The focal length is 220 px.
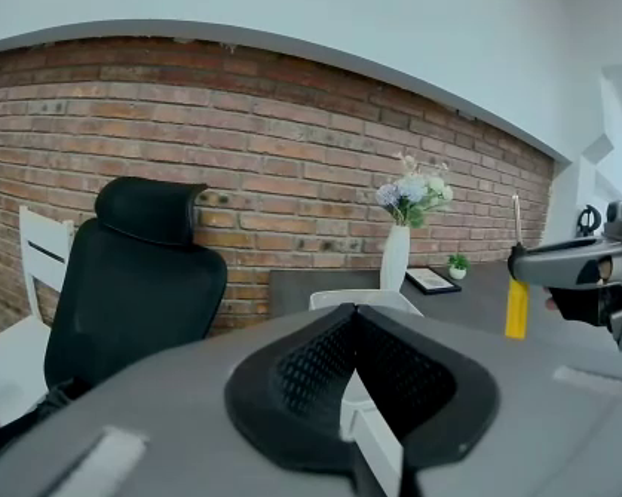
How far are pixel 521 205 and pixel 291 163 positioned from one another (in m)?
1.264

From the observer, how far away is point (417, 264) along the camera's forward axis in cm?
86.0

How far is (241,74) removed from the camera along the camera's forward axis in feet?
1.768

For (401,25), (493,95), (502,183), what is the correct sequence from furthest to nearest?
1. (502,183)
2. (493,95)
3. (401,25)

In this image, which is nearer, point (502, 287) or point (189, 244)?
point (189, 244)

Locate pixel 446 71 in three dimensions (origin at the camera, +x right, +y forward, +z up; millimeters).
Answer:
(422, 490, 561)

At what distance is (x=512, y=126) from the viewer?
61.3cm

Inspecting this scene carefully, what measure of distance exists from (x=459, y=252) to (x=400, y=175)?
0.492 m

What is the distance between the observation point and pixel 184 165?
604mm

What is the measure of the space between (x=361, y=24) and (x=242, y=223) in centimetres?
68.4

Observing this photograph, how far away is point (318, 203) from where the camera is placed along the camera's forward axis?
70.7cm

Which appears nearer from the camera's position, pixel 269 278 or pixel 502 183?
pixel 269 278

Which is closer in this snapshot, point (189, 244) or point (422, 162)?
point (189, 244)

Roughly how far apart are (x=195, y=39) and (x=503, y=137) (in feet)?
4.443

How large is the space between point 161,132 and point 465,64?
3.362ft

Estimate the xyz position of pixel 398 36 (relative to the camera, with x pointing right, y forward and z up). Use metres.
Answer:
(0.234, 0.435, 0.615)

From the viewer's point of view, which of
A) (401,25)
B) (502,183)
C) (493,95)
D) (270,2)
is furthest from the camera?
(502,183)

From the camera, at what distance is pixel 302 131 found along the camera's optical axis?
0.624m

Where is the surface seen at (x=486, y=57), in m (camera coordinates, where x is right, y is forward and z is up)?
(0.641, 0.478, 0.703)

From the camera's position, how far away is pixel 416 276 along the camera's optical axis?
2.427 ft

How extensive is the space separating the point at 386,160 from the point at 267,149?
15.76 inches

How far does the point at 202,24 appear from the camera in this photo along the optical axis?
378mm

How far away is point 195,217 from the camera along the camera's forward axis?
25.96 inches
